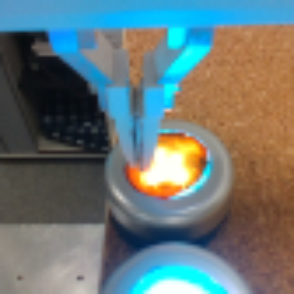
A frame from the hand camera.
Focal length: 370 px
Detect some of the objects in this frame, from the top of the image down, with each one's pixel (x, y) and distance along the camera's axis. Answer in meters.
round silver puck light: [183, 194], 0.176 m
round silver puck light: [159, 267], 0.153 m

